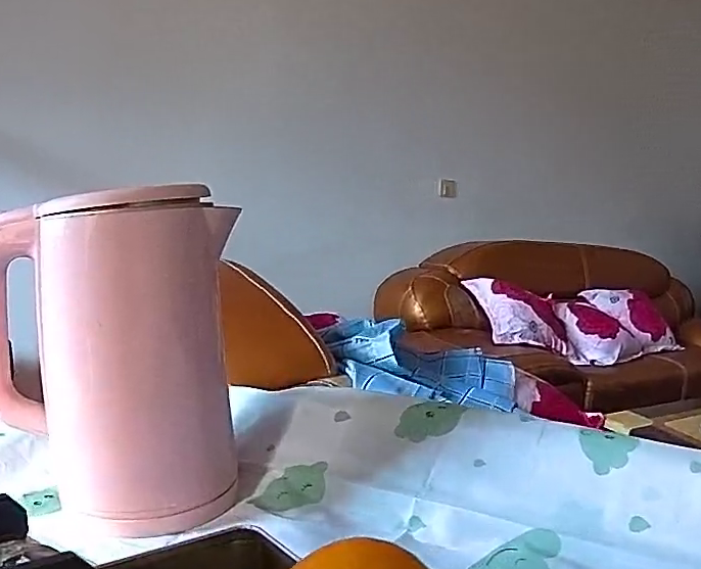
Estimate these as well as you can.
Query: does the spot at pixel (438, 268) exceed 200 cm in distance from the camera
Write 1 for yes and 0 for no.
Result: 1
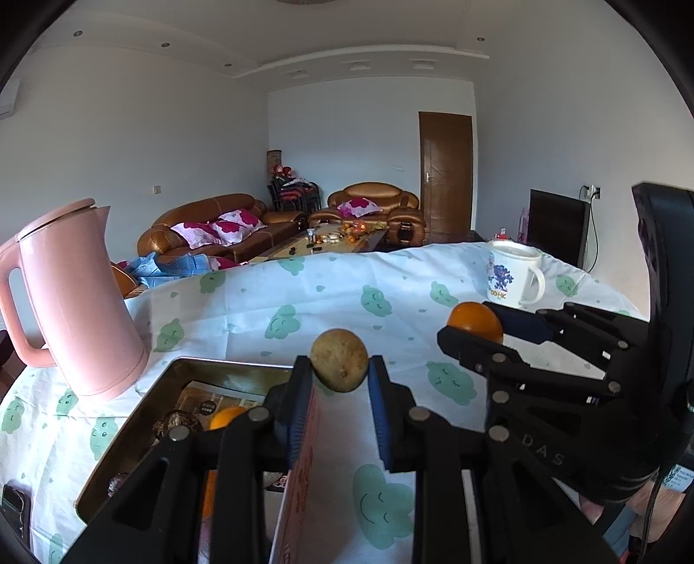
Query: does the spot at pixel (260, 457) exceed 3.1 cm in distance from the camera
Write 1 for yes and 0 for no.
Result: 1
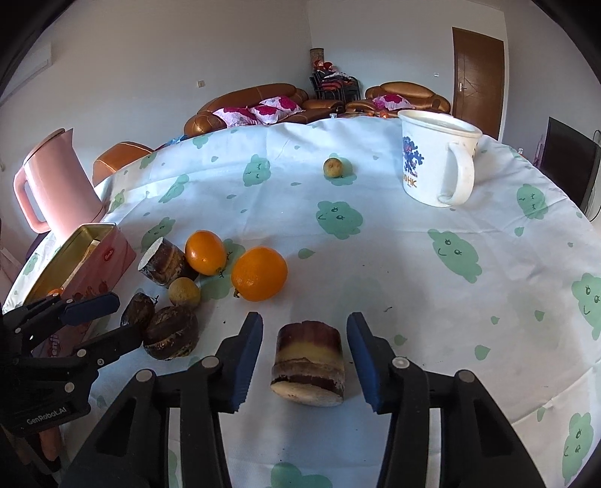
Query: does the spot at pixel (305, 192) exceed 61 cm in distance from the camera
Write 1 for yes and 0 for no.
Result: 0
